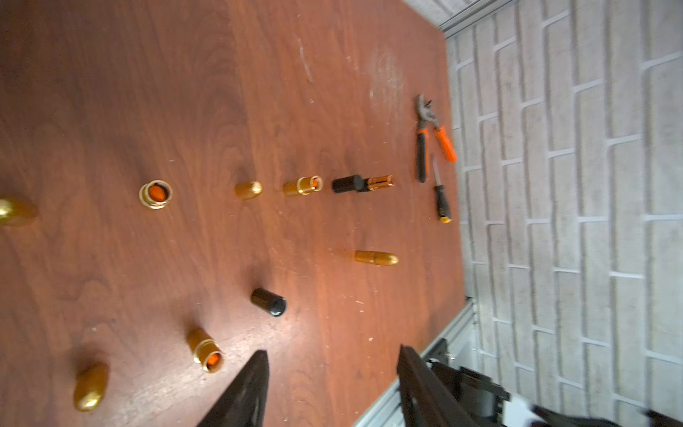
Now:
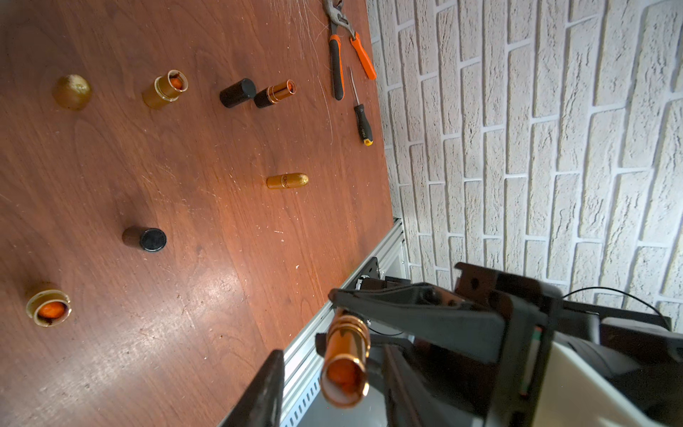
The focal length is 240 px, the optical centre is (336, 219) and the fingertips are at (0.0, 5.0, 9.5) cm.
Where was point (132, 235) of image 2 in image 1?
[260, 297]
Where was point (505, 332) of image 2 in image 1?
out of view
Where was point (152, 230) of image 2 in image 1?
[279, 298]
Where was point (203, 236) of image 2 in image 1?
[303, 300]
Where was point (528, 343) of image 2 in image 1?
out of view
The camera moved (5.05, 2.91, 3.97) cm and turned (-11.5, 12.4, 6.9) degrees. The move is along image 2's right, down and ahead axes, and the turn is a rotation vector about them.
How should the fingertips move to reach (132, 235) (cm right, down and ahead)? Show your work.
Match in image 1: (260, 297)
Lens distortion: small
Without the rotation = (260, 297) rotated by (11.5, -12.4, -6.9) degrees = (211, 263)
Parallax in x = 211 - 132 = 79 px
Pixels from centre = 211 - 336 = -125 px
Depth = (focal length * move right - pixels from centre * move ahead) / parallax = (240 * 5.05 - (-125) * 3.97) / 79 = (1212 - (-496.25)) / 79 = 1708.25 / 79 = 21.6 cm
Right of the camera = (x - centre x) * depth / focal length = (132 - 336) * 21.6 / 240 = -18.4 cm
Down from the camera = (y - centre y) * depth / focal length = (235 - 219) * 21.6 / 240 = 1.4 cm
From the fingertips = (right, down, depth) - fingertips = (-18.4, 1.4, 21.6) - (0.0, 5.0, 9.5) = (-18.4, -3.6, 12.1) cm
Would closing now pinch that exact spot? no
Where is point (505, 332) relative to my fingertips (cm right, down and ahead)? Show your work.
Match in image 1: out of view, so can't triangulate
Depth ~ 11.8 cm
Right of the camera ~ 8.3 cm
Down from the camera ~ 5.2 cm
From the fingertips = (right, down, depth) - fingertips = (8.3, 5.2, 11.8) - (0.0, 5.0, 9.5) = (8.3, 0.2, 2.3) cm
Would closing now pinch that exact spot? no
